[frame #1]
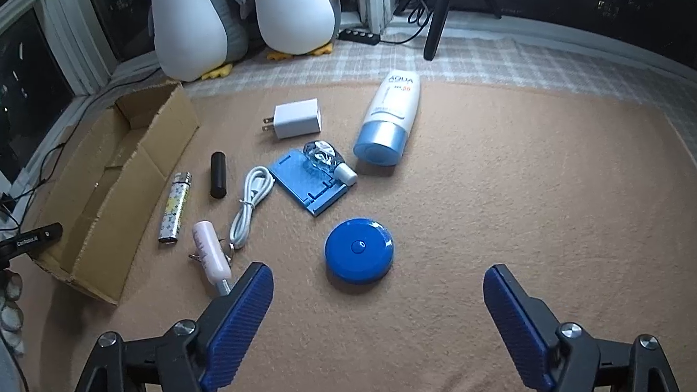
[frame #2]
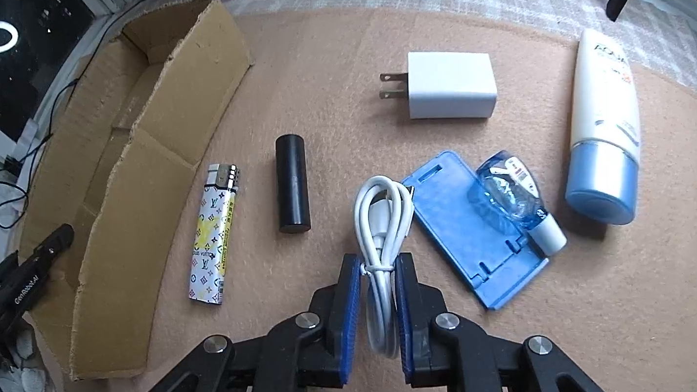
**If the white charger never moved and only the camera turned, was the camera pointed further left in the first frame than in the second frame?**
No.

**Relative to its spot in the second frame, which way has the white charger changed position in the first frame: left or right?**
Left.

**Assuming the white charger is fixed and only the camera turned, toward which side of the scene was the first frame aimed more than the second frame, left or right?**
Right.

